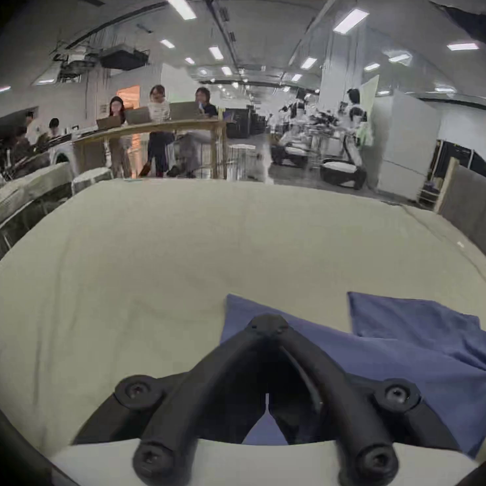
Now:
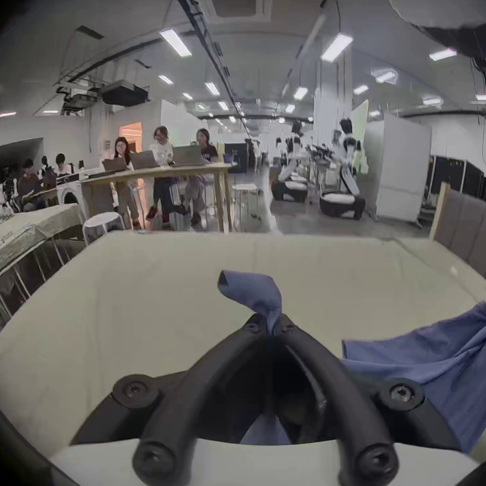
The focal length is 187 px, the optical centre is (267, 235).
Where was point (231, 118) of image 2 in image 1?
[234, 84]
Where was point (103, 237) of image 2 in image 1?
[88, 187]
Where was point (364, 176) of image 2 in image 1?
[368, 148]
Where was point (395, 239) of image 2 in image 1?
[401, 205]
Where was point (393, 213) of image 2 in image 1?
[395, 189]
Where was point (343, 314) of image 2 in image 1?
[350, 267]
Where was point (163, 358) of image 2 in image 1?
[122, 306]
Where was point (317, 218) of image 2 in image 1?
[316, 185]
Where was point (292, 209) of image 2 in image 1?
[291, 174]
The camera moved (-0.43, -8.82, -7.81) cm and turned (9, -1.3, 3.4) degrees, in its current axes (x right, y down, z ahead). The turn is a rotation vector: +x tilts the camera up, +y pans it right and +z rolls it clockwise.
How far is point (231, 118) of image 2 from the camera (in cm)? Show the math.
Same point in image 1: (234, 84)
Lens distortion: too large to triangulate
Depth by eye ≈ 680.2 cm
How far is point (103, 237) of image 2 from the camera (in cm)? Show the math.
Same point in image 1: (88, 187)
Lens distortion: too large to triangulate
Depth by eye ≈ 74.0 cm
